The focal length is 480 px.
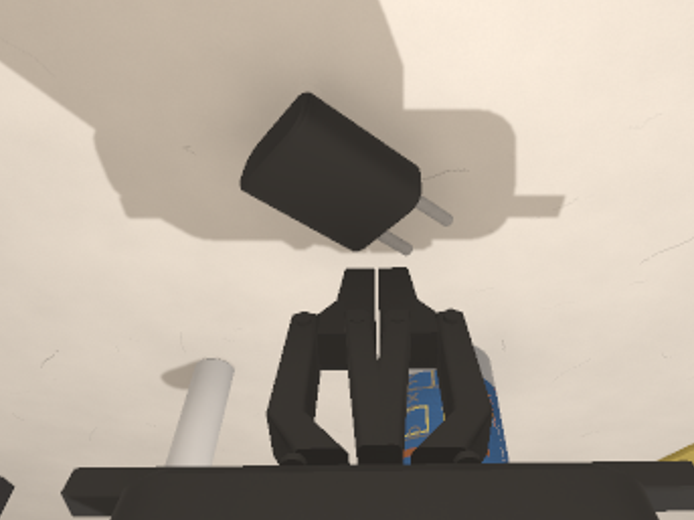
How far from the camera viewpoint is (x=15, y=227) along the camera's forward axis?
18.2cm

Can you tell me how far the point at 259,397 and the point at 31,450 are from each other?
183 millimetres

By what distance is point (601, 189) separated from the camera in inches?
6.03

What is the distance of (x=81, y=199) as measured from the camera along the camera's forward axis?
16.9 cm

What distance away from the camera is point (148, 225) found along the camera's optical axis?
178 mm

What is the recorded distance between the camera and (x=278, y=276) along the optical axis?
0.20 m

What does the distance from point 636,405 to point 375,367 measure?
0.706 ft

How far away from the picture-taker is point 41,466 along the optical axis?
1.235ft

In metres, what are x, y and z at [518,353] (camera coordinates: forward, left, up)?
(0.234, -0.081, -0.042)

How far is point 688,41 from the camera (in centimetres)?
11.3

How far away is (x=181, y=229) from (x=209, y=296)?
0.134 feet

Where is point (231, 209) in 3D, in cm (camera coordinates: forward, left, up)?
(16.9, 4.0, 1.9)

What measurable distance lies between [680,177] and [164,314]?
0.21m

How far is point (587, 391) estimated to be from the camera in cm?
26.0
